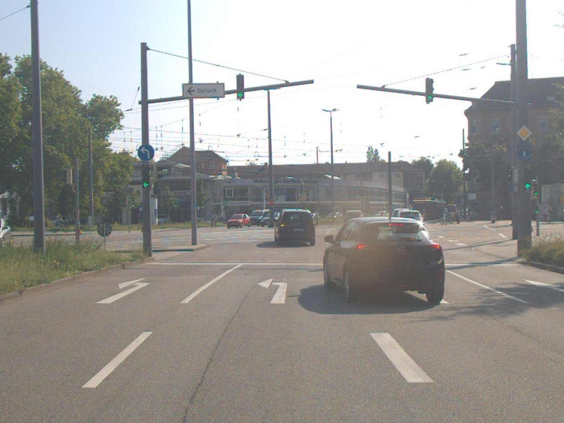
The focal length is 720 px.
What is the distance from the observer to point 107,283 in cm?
1561

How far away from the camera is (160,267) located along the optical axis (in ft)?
67.1

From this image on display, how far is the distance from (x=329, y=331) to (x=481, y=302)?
4405 millimetres

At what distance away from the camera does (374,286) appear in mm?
11568

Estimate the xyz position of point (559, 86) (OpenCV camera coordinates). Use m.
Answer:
(7.45, -3.19, 19.42)

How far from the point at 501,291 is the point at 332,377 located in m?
8.44

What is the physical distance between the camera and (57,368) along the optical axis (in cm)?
707

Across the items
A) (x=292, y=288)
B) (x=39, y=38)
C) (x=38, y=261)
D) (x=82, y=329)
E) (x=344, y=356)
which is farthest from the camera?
(x=39, y=38)

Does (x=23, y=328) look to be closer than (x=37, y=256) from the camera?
Yes

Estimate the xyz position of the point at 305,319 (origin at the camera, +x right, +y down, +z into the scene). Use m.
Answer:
(0.34, 1.48, 10.36)

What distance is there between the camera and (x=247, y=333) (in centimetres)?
922

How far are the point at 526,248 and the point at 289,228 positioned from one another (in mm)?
13387

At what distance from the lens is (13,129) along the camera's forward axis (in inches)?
3019

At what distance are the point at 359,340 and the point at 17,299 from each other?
22.1 ft

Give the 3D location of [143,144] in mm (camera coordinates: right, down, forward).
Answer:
(-4924, -2246, 25669)

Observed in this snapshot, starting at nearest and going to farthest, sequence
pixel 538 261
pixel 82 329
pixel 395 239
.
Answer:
pixel 82 329
pixel 395 239
pixel 538 261

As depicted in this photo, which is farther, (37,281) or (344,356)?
(37,281)

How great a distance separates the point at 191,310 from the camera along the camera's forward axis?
11443 mm

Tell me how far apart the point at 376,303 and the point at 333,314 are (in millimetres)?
1764

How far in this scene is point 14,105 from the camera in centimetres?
7603

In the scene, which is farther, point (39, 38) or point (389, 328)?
point (39, 38)

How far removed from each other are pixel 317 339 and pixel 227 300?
13.2 feet

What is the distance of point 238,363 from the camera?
7405 mm
